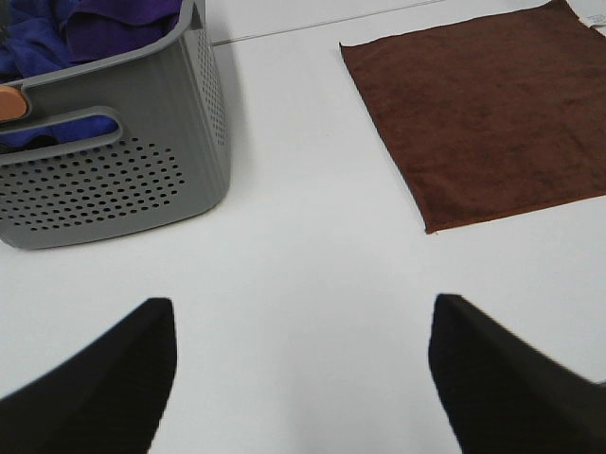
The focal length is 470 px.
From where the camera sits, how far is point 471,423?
0.10 meters

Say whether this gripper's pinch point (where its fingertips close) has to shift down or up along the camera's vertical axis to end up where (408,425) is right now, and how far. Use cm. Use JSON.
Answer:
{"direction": "down", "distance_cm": 12.5}

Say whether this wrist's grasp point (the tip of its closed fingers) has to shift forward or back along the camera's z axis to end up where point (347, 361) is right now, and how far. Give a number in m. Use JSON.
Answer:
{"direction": "forward", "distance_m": 0.249}

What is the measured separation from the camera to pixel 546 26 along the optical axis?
25.47 inches

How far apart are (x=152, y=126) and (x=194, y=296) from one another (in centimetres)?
15.4

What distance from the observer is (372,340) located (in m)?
0.38

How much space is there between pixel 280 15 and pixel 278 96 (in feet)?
0.68

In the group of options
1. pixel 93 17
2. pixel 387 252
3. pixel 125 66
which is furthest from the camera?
pixel 93 17

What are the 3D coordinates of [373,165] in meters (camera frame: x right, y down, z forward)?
(0.079, -0.045, 0.509)

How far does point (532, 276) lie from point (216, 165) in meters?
0.30

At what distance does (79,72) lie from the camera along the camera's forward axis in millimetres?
317

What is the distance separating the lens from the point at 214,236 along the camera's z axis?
1.520 ft

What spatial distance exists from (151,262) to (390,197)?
24.4 centimetres

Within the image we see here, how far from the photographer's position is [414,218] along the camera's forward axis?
45.6 centimetres

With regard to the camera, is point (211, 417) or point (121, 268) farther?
point (121, 268)

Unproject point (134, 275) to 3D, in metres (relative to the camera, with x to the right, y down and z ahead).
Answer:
(-0.156, 0.065, 0.442)

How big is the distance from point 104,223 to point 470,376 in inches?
16.33

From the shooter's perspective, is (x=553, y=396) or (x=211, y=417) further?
(x=211, y=417)

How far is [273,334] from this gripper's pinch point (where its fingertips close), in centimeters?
28.1

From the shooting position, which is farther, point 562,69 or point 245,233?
point 562,69

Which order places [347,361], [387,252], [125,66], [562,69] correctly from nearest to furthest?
[125,66] → [347,361] → [387,252] → [562,69]

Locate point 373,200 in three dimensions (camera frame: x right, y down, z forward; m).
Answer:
(0.074, -0.006, 0.476)

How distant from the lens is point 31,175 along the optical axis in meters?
0.38

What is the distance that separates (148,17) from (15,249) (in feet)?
0.92

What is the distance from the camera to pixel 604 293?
388 millimetres

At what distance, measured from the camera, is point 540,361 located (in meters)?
0.09

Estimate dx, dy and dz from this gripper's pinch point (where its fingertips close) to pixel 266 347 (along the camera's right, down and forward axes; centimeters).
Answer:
(-2.8, 8.4, 26.3)
